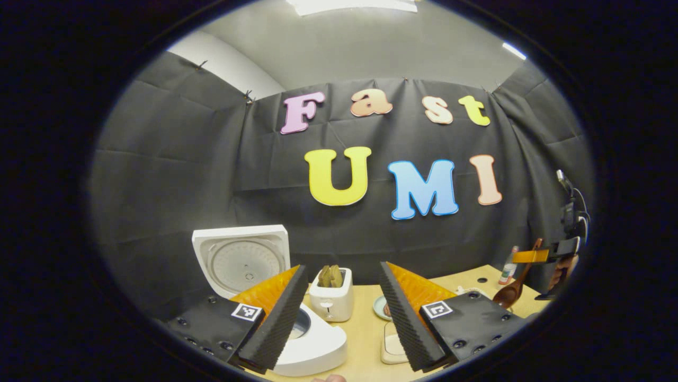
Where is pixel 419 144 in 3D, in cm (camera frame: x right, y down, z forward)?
(40.8, -28.8, 78.4)

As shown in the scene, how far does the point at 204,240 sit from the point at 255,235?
132 millimetres

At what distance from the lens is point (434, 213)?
29.05 inches

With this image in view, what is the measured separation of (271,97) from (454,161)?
131.5 centimetres

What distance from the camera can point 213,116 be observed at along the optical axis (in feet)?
2.464

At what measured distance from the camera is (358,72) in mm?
1865

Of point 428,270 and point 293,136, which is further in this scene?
point 293,136

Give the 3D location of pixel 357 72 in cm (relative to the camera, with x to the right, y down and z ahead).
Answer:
(23.6, -199.8, 186.5)

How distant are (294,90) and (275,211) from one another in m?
0.977

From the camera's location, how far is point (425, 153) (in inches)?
30.40

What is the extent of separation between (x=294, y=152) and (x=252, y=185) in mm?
349

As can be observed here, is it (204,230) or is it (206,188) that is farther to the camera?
(206,188)

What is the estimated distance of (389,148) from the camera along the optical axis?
823mm

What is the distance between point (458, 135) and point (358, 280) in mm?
1061

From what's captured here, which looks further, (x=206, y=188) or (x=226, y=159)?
(x=226, y=159)

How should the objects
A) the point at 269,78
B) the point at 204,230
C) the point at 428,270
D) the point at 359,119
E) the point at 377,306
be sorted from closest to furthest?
the point at 204,230, the point at 377,306, the point at 428,270, the point at 359,119, the point at 269,78

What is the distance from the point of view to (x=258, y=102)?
1.031 m

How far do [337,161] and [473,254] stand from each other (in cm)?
95.8

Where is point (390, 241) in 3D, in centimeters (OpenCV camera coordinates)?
(24.6, 27.0, 78.4)

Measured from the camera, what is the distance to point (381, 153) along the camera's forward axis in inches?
32.71

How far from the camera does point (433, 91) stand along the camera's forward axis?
76.8 centimetres

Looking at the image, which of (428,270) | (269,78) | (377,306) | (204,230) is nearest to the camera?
(204,230)

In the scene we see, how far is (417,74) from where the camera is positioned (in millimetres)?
1705
